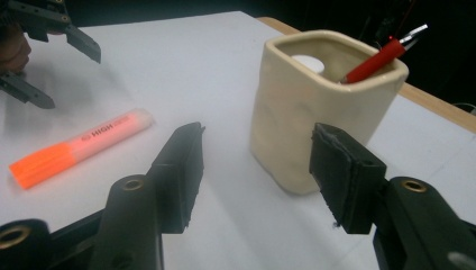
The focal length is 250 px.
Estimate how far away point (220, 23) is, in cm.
51.7
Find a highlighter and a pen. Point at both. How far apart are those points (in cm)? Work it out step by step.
Highlighter: at (49, 160), depth ≈ 19.8 cm
Pen: at (392, 51), depth ≈ 16.1 cm
Difference across the image ≈ 26.7 cm
Depth difference = 19.8 − 16.1 = 3.7 cm
Straight-line distance = √(difference across the image² + depth difference²) = √(26.7² + 3.7²) = 27.0 cm
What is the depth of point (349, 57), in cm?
19.7
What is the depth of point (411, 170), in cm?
24.4
